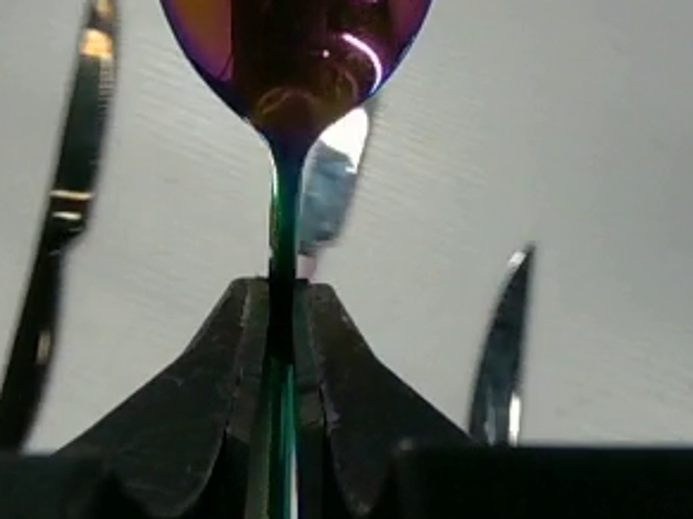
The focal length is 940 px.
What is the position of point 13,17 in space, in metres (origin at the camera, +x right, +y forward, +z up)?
(-0.148, 0.400, 0.107)

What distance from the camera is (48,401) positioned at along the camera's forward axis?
1.223ft

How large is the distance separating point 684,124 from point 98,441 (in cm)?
32.2

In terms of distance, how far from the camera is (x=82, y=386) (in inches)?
14.66

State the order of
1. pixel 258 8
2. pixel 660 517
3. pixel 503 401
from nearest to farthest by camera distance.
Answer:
1. pixel 660 517
2. pixel 258 8
3. pixel 503 401

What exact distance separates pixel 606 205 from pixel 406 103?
0.086 m

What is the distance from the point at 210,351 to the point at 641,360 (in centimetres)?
26.8

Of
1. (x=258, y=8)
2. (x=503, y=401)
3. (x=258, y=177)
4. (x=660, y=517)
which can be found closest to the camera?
(x=660, y=517)

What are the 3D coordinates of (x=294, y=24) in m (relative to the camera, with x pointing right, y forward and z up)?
(-0.006, 0.114, 0.029)

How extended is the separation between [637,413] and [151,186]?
20.4cm

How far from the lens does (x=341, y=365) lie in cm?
10.6

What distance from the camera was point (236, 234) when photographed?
1.227ft

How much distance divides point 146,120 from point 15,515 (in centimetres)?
35.8

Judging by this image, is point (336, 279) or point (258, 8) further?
point (336, 279)

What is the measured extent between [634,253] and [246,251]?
0.147 meters

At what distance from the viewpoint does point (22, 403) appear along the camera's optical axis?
371mm

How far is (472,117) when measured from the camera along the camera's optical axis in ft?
1.213

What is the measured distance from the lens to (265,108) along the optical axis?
0.120 m

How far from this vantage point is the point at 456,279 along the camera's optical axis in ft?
1.186

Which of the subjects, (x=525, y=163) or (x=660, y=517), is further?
(x=525, y=163)

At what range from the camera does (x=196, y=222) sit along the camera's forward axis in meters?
0.376

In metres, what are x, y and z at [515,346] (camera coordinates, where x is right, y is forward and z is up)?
(0.062, 0.355, -0.031)
